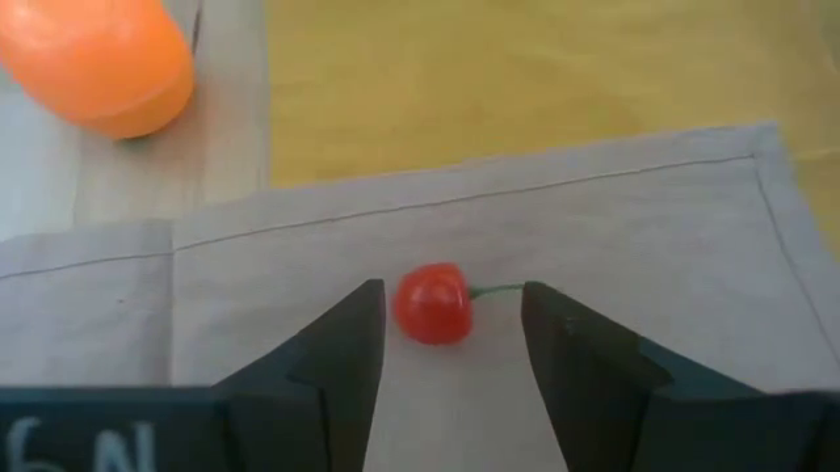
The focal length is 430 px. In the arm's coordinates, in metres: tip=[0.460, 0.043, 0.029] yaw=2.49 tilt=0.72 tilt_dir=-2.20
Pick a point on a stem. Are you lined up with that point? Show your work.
Stem: at (486, 289)
Spot straight below the gripper: (454, 319)
Error right in the image ≈ 0.012 m
Error up in the image ≈ 0.013 m
Image right, in the arm's axes = (cos(yaw), sin(yaw)) = (cos(2.49), sin(2.49)) = (-0.795, 0.606)
Image up, in the arm's axes = (-sin(yaw), cos(yaw)) = (-0.606, -0.795)
Move = error right · image right + error up · image up = 0.012 · (-0.795, 0.606) + 0.013 · (-0.606, -0.795) = (-0.017, -0.003) m
Goal = tip + move = (0.460, 0.043) + (-0.017, -0.003) = (0.443, 0.040) m
Distance to move = √((-0.017)² + (-0.003)²) = 0.017 m
Lined up (within 0.02 m)? 0.017 < 0.02, so yes
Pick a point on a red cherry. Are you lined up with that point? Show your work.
Red cherry: at (433, 306)
Spot straight below the gripper: (454, 319)
Error right in the image ≈ -0.006 m
Error up in the image ≈ 0.003 m
Image right, in the arm's axes = (cos(yaw), sin(yaw)) = (cos(2.49), sin(2.49)) = (-0.795, 0.606)
Image up, in the arm's axes = (-sin(yaw), cos(yaw)) = (-0.606, -0.795)
Move = error right · image right + error up · image up = -0.006 · (-0.795, 0.606) + 0.003 · (-0.606, -0.795) = (0.003, -0.006) m
Goal = tip + move = (0.460, 0.043) + (0.003, -0.006) = (0.463, 0.037) m
Distance to move = √(0.003² + (-0.006)²) = 0.007 m
Lined up (within 0.02 m)? 0.007 < 0.02, so yes
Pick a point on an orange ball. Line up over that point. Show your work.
Orange ball: at (95, 53)
Spot straight below the gripper: (454, 319)
Error right in the image ≈ -0.109 m
Error up in the image ≈ 0.075 m
Image right, in the arm's axes = (cos(yaw), sin(yaw)) = (cos(2.49), sin(2.49)) = (-0.795, 0.606)
Image up, in the arm's axes = (-sin(yaw), cos(yaw)) = (-0.606, -0.795)
Move = error right · image right + error up · image up = -0.109 · (-0.795, 0.606) + 0.075 · (-0.606, -0.795) = (0.041, -0.126) m
Goal = tip + move = (0.460, 0.043) + (0.041, -0.126) = (0.501, -0.083) m
Distance to move = √(0.041² + (-0.126)²) = 0.133 m
Lined up before moving (within 0.02 m)? 0.133 ≥ 0.02, so no
